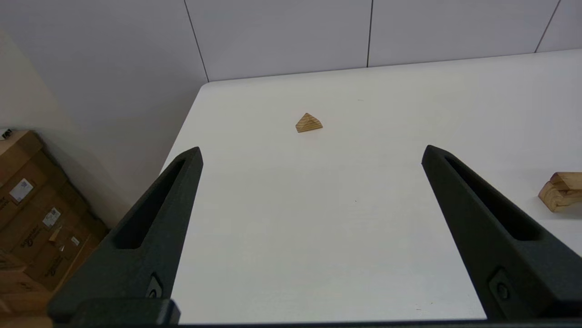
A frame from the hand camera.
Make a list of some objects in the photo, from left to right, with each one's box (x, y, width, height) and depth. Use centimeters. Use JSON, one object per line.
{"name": "brown cardboard box", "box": [0, 131, 42, 56], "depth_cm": 83.2}
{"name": "brown cardboard box", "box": [0, 151, 56, 78], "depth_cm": 86.9}
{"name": "brown cardboard box", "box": [0, 243, 71, 51], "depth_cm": 93.7}
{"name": "brown cardboard box", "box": [0, 170, 79, 99], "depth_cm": 86.2}
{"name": "brown cardboard box", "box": [80, 212, 28, 29], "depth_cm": 114.9}
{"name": "wooden triangle block", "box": [296, 113, 27, 20], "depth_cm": 54.7}
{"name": "wooden block", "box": [538, 181, 44, 31], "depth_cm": 36.7}

